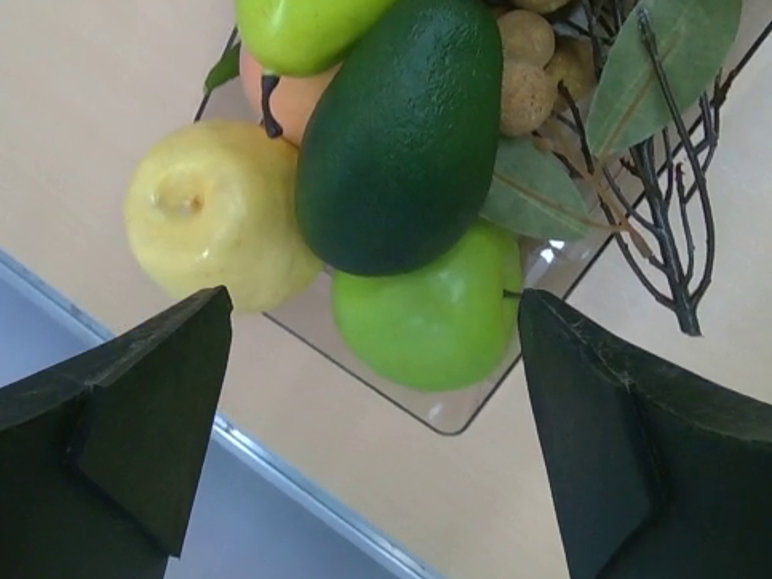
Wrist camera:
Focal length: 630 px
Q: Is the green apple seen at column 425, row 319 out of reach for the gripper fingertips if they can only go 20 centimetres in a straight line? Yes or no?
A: no
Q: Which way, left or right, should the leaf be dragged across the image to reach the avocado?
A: left
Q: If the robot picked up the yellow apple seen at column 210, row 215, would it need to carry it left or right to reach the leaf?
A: right
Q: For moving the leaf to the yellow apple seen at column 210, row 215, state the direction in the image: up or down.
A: down
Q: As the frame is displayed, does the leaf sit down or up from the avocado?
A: up
